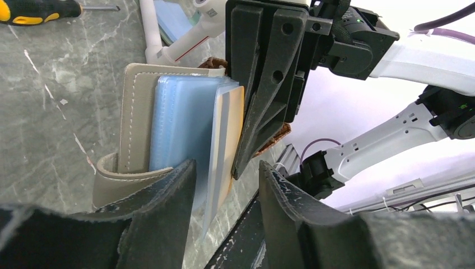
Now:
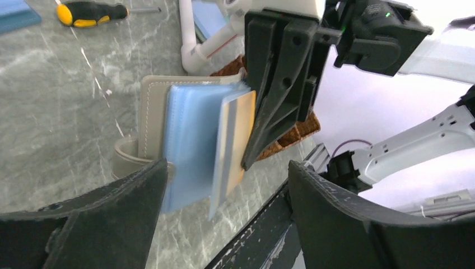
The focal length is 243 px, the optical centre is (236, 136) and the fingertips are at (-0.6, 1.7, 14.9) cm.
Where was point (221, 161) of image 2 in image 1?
[214, 168]
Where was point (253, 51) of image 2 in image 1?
[238, 43]
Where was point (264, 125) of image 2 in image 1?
[255, 125]
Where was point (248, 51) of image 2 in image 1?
[231, 44]
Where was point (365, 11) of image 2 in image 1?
[342, 15]
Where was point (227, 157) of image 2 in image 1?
[220, 163]
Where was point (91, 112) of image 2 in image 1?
[42, 127]
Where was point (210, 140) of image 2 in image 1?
[198, 146]
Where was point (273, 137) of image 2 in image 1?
[262, 140]
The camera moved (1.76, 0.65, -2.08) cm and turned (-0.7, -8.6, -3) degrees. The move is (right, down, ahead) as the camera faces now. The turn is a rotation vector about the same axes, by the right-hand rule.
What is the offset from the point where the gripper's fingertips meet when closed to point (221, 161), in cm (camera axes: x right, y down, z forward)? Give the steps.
Same point in image 1: (214, 168)
Lens distortion: small
Without the rotation = (214, 168) rotated by (0.7, 8.6, 3) degrees = (249, 165)
Parallax in x = 249 - 221 = 28 px
Pixels from centre = 249 - 236 = 13 px
Depth = (focal length × move right - pixels from centre × move ahead) / parallax = (243 × 1.76 - 13 × (-2.08)) / 28 = (427.68 - (-27.04)) / 28 = 454.72 / 28 = 16.2 cm
Right of the camera = (x - centre x) × depth / focal length = (221 - 236) × 16.2 / 243 = -1.0 cm
Down from the camera = (y - centre y) × depth / focal length = (161 - 136) × 16.2 / 243 = 1.7 cm
From the fingertips = (right, down, depth) - fingertips = (-1.0, 1.7, 16.2) - (-0.6, 1.7, 14.9) = (-0.4, 0.0, 1.3) cm
Between the fingers? maybe
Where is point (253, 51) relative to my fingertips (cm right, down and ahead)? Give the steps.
Same point in image 1: (238, 43)
Lens distortion: small
Without the rotation = (238, 43) rotated by (0.7, 8.6, 3) degrees = (280, 39)
Parallax in x = 280 - 253 = 27 px
Pixels from centre = 280 - 236 = 44 px
Depth = (focal length × move right - pixels from centre × move ahead) / parallax = (243 × 1.76 - 44 × (-2.08)) / 27 = (427.68 - (-91.52)) / 27 = 519.2 / 27 = 19.2 cm
Right of the camera = (x - centre x) × depth / focal length = (253 - 236) × 19.2 / 243 = 1.3 cm
Down from the camera = (y - centre y) × depth / focal length = (51 - 136) × 19.2 / 243 = -6.7 cm
From the fingertips = (right, down, depth) - fingertips = (1.3, -6.7, 19.2) - (-0.6, 1.7, 14.9) = (1.9, -8.4, 4.3) cm
Between the fingers? no
